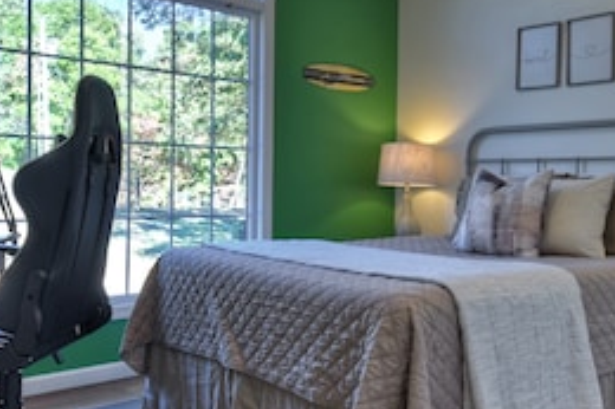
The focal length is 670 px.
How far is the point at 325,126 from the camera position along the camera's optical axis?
4402mm

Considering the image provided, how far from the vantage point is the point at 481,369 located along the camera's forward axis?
1814mm

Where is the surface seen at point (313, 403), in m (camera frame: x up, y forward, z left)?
(-0.58, 1.99, -0.03)

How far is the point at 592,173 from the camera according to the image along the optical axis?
347cm

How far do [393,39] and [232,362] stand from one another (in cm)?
310

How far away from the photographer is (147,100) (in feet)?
12.3

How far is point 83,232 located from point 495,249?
5.63ft

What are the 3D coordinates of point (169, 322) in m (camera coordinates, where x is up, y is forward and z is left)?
(-0.46, 2.69, 0.52)

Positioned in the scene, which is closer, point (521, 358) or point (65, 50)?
point (521, 358)

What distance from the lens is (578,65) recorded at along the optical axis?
11.6 ft

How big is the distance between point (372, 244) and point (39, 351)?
5.12 ft

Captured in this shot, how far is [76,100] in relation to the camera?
6.73 ft

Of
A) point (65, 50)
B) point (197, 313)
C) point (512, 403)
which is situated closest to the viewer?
point (512, 403)

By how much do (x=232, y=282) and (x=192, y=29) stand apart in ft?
6.65

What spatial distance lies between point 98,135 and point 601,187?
2142mm

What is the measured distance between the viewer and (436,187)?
4.41 metres

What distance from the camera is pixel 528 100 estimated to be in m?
3.81

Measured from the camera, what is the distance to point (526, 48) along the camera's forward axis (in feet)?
12.5

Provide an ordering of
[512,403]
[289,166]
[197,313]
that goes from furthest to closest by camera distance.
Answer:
1. [289,166]
2. [197,313]
3. [512,403]

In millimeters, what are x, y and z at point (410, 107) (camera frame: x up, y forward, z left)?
(687, 4653, -745)

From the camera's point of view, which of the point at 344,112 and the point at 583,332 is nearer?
the point at 583,332

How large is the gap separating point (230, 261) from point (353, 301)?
727 millimetres

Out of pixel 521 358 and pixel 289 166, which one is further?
pixel 289 166
